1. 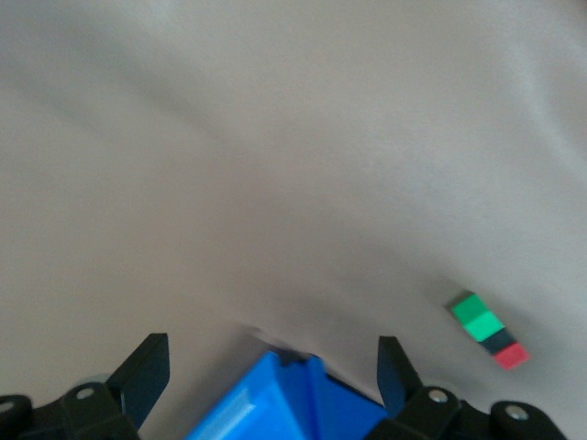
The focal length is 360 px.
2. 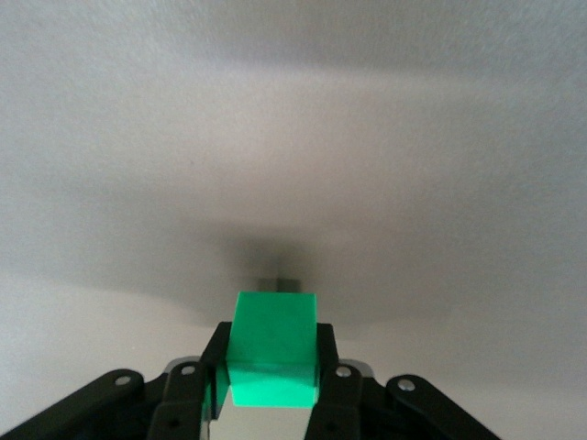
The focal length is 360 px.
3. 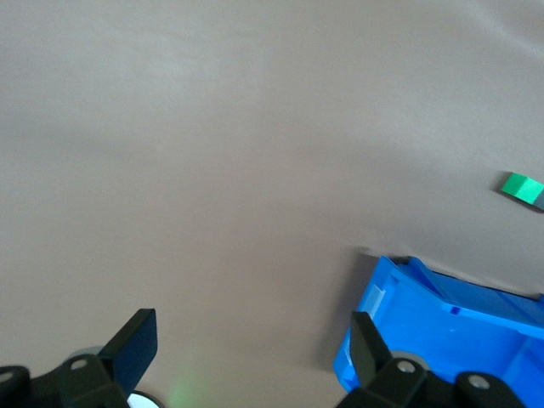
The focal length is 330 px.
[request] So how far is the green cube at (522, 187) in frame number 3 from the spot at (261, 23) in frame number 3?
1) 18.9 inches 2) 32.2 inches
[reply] 1
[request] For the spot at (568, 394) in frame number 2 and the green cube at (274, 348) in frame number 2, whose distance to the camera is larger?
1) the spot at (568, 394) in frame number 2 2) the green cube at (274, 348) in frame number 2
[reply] 1
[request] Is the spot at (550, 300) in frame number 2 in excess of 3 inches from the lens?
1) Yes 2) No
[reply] 1
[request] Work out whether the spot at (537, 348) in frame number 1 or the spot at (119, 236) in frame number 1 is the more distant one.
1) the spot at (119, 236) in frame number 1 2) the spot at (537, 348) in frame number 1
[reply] 2
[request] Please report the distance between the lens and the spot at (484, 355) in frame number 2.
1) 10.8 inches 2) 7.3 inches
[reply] 2
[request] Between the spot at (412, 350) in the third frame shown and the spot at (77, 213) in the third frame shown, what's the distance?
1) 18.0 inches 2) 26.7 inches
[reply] 2
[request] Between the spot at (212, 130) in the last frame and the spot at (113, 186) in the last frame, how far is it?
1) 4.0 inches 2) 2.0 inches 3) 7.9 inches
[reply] 3
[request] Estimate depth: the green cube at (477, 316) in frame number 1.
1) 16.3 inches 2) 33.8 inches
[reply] 1
